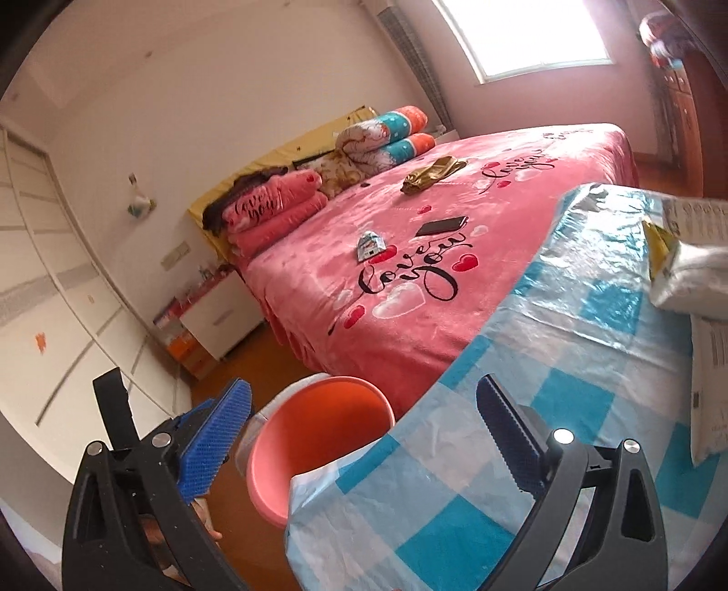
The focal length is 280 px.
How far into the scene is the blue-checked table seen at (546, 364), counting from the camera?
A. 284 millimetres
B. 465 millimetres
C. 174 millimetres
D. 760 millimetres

C. 174 millimetres

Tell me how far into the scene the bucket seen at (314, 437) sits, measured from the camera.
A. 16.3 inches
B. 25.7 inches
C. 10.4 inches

A. 16.3 inches

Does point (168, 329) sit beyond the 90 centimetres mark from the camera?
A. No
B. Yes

B. Yes

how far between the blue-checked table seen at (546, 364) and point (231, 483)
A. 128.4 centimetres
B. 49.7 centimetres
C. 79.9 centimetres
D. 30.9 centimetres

A. 128.4 centimetres

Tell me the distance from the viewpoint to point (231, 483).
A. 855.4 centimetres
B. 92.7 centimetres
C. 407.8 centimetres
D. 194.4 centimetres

B. 92.7 centimetres

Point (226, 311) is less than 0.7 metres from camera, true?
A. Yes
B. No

B. No

